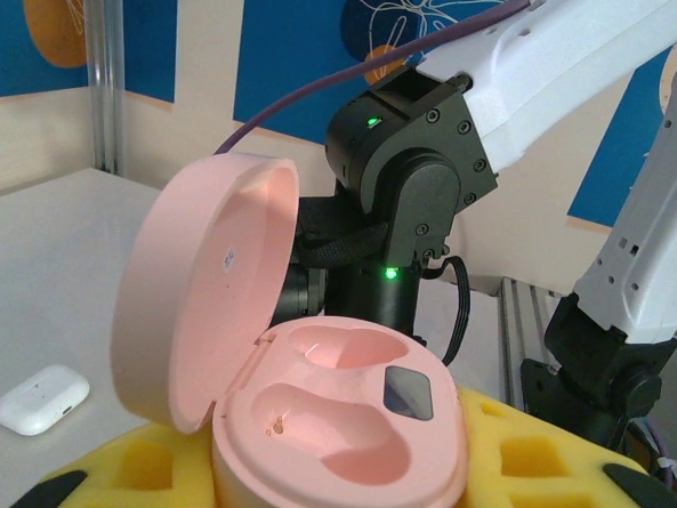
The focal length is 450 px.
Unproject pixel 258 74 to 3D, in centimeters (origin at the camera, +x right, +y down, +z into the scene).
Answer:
(-12.5, -28.1, 69.9)

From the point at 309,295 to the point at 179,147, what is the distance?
65.2cm

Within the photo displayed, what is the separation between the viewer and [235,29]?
26.77 inches

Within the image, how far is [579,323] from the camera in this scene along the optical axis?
1.232 feet

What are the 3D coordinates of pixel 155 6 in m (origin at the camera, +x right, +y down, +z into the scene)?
(-0.288, -0.391, 0.699)

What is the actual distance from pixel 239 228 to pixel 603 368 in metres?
0.364

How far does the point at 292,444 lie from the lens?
0.071m

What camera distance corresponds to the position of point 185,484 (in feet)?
0.200

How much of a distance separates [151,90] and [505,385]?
28.02 inches

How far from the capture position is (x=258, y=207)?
0.089m

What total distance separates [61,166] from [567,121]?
790mm

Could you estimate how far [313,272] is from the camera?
0.765ft

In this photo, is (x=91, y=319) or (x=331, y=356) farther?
(x=91, y=319)

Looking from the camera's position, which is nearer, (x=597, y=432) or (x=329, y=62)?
(x=597, y=432)

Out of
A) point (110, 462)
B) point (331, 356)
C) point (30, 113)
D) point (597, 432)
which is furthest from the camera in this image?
point (30, 113)

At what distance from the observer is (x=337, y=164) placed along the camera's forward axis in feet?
0.787

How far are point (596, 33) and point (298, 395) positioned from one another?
222 mm

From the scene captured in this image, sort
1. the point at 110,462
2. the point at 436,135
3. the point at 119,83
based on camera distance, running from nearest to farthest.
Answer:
the point at 110,462
the point at 436,135
the point at 119,83

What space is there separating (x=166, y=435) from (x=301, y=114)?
682 mm

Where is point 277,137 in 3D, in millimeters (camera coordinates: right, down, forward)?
(-99, -190, 733)

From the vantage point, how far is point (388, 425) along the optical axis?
70mm

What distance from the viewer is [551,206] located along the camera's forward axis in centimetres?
65.6
